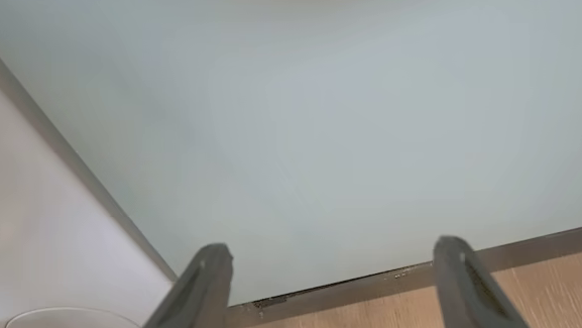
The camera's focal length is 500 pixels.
How far is the spot at pixel (34,112) from the spot at pixel (352,73)?
a) 6.7 cm
b) 10.5 cm
c) 16.5 cm
d) 25.8 cm
-> c)
When you look at this picture and think about how far things are from the camera, which would you say is nearer, the spot at pixel (286,204) or the pale green cabinet panel located at (347,82)?
a) the spot at pixel (286,204)
b) the pale green cabinet panel located at (347,82)
-> b)
Say the depth of the spot at pixel (34,112).
a) 44.4 cm
b) 26.5 cm
-> b)
